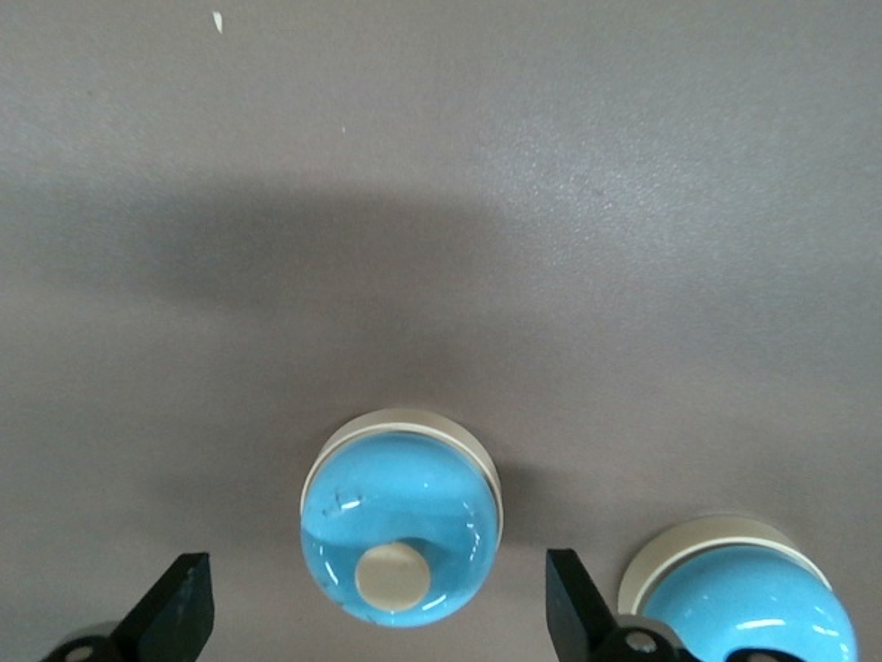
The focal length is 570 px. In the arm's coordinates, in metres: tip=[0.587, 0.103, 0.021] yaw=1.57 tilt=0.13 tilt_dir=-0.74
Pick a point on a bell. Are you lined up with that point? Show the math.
Bell: pixel (399, 536)
Going straight down, the gripper lands at: (378, 561)
Error right in the picture ~ 0.007 m
Error up in the picture ~ 0.014 m
Picture right, in the arm's axes = (cos(yaw), sin(yaw)) = (cos(1.57), sin(1.57)) = (0.001, 1.000)
Picture up, in the arm's axes = (-sin(yaw), cos(yaw)) = (-1.000, 0.001)
Move = error right * picture right + error up * picture up = 0.007 * (0.001, 1.000) + 0.014 * (-1.000, 0.001) = (-0.014, 0.007) m
Goal = tip + move = (0.587, 0.103) + (-0.014, 0.007) = (0.573, 0.110) m
Distance to move = sqrt((-0.014)**2 + 0.007**2) = 0.016 m
Lined up (within 0.02 m)? 0.016 < 0.02, so yes
